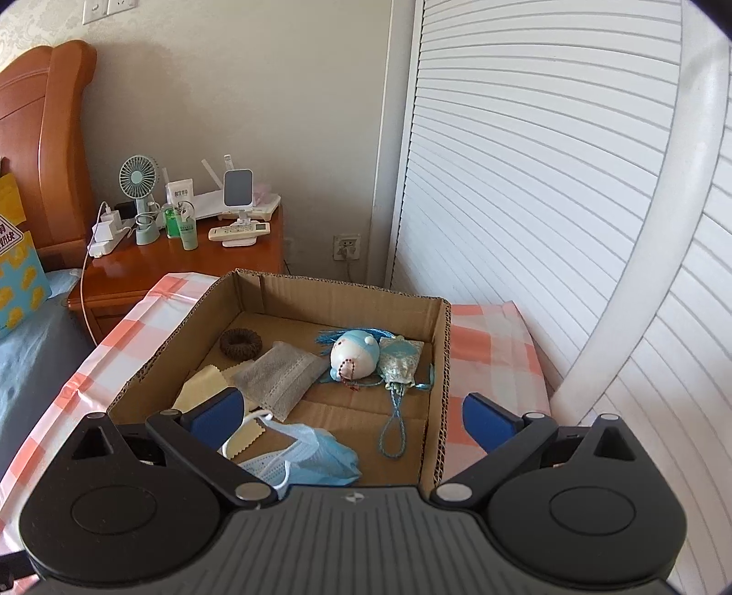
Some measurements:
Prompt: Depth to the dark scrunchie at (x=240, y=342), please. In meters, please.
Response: Approximately 0.363 m.

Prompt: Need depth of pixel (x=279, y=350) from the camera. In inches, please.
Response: Around 13.1 in.

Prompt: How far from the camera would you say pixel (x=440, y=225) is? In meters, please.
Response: Maybe 0.709 m.

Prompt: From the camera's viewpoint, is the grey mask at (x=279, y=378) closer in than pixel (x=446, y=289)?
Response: Yes.

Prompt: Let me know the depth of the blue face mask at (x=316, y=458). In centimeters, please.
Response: Roughly 18.4 cm from the viewpoint.

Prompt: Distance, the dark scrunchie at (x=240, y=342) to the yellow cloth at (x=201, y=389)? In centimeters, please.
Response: 9.6 cm

